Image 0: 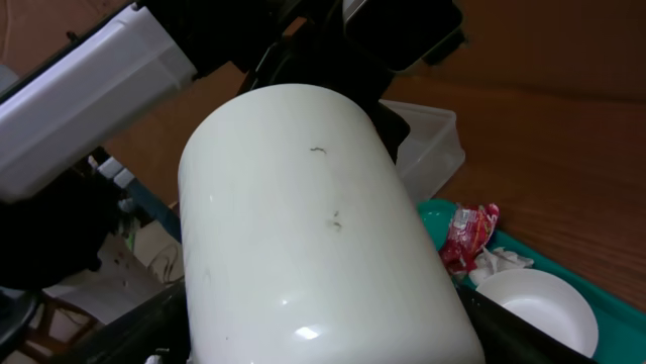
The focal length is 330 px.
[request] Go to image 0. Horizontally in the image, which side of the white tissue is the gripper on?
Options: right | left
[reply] left
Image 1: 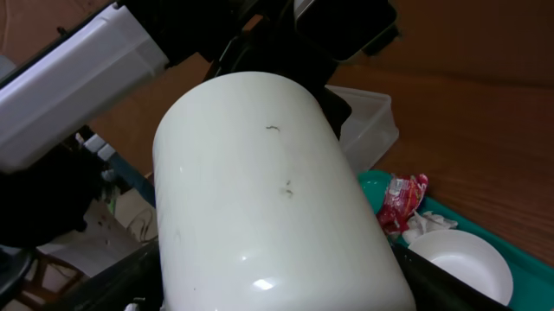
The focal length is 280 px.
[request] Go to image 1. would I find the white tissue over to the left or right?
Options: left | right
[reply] right
